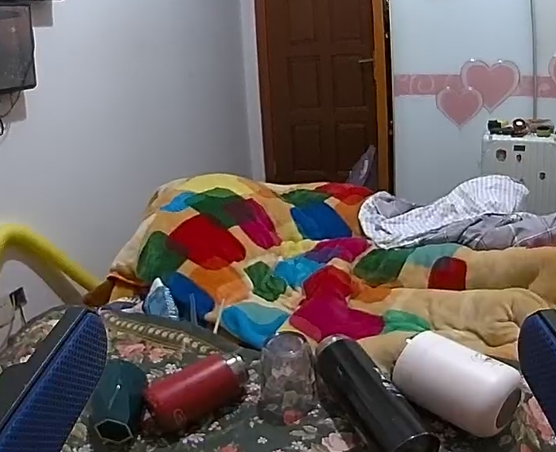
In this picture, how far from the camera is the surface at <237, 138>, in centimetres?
The surface at <237, 138> sits about 318.5 cm away.

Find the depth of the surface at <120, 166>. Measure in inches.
That's 83.0 in.

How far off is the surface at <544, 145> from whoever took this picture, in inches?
Close to 70.5 in.

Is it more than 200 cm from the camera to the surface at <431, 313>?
no

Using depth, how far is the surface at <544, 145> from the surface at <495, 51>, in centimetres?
I get 56.6 cm.

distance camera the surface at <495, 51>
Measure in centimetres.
Estimated at 205.4 cm.

